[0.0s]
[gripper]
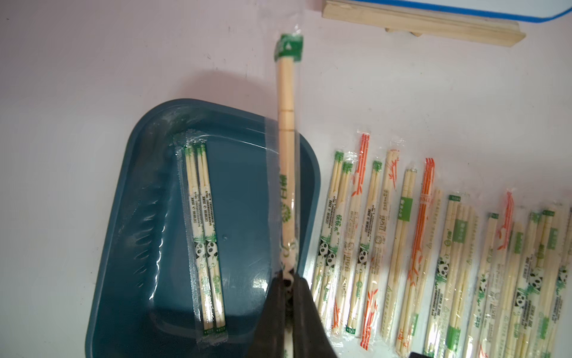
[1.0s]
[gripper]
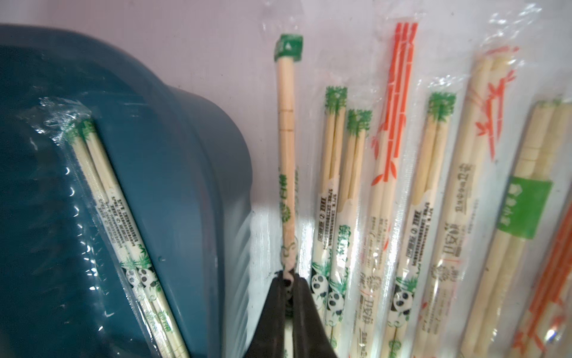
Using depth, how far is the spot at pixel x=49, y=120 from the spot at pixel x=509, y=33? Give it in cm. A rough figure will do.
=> Roughly 25 cm.
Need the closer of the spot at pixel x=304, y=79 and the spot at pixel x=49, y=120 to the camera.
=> The spot at pixel x=304, y=79.
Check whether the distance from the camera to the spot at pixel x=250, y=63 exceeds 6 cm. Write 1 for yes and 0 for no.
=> 1
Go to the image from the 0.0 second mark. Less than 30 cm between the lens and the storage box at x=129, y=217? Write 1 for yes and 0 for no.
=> 1
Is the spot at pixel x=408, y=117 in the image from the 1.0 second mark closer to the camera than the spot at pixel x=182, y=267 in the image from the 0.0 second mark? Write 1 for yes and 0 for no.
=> 1
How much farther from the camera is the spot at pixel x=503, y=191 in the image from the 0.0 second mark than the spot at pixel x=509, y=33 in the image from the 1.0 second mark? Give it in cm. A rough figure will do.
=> 18 cm.
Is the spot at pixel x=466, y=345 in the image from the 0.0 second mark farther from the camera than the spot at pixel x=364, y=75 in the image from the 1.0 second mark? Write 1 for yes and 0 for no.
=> 1
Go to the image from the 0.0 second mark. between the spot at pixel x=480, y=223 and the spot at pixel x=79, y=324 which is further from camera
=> The spot at pixel x=480, y=223.
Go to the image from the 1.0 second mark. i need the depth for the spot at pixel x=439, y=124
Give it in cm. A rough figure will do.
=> Roughly 10 cm.
